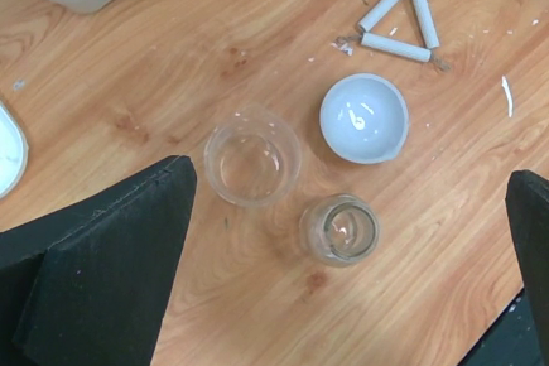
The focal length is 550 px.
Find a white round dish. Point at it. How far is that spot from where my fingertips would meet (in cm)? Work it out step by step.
Where the fingertips would meet: pixel (347, 173), depth ≈ 14.9 cm
White round dish: pixel (364, 118), depth ≈ 39.6 cm
Forward = object depth − fingertip depth = 39.6 − 14.9 = 24.7 cm
Right of the fingertips ≈ 1.1 cm
Down from the fingertips ≈ -0.9 cm
Distance = √(forward² + right² + down²) = √(24.7² + 1.1² + (-0.9)²) = 24.7 cm
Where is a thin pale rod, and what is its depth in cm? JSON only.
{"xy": [505, 96], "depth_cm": 44.0}
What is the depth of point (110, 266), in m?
0.100
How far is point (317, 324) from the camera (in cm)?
37.9
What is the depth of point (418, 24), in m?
0.437
